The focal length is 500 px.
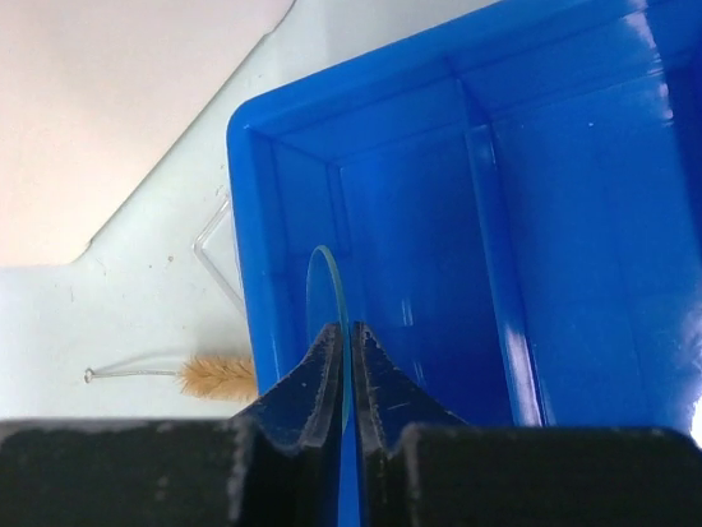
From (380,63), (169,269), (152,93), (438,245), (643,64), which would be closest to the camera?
(380,63)

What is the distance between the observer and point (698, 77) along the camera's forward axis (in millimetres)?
188

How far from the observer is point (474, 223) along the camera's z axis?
23.5cm

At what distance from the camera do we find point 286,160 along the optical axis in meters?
0.22

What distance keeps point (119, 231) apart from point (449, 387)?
253 millimetres

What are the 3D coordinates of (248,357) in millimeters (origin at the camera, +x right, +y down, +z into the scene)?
(-60, 55, 291)

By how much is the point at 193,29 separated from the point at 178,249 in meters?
0.13

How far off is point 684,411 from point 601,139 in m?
0.12

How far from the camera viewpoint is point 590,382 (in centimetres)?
21.1

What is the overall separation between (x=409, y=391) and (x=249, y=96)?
0.26 metres

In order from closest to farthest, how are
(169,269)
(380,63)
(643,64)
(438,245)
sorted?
(380,63)
(643,64)
(438,245)
(169,269)

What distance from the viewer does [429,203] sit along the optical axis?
245 mm

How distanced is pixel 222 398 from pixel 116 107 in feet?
0.57

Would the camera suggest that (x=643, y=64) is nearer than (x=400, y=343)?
Yes

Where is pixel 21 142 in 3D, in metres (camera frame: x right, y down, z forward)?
(-0.166, -0.061, 0.250)

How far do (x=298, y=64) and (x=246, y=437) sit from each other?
0.29 m

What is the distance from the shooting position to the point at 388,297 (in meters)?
0.25

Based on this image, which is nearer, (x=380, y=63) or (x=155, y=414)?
(x=380, y=63)

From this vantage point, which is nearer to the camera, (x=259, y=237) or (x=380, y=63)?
(x=380, y=63)

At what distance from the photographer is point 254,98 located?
0.20 m

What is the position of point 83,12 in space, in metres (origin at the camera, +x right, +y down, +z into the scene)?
(-0.115, -0.108, 0.215)

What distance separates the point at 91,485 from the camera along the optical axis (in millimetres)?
31

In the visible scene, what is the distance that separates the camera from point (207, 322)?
313 millimetres
